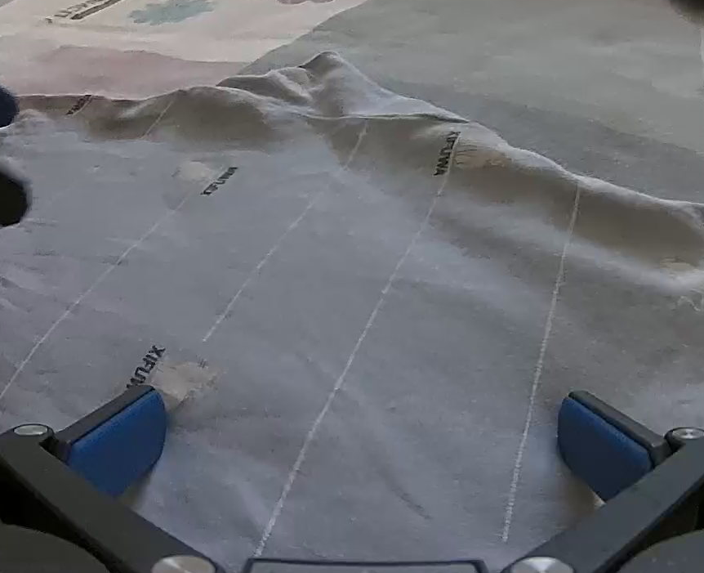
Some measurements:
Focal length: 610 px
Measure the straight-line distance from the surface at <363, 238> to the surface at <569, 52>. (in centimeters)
22.0
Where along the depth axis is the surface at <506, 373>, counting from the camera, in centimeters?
15.7
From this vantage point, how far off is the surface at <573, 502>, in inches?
5.1
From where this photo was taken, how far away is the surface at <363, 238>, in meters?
0.197
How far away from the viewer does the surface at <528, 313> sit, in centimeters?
17.1
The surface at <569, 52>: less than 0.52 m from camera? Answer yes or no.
Yes.
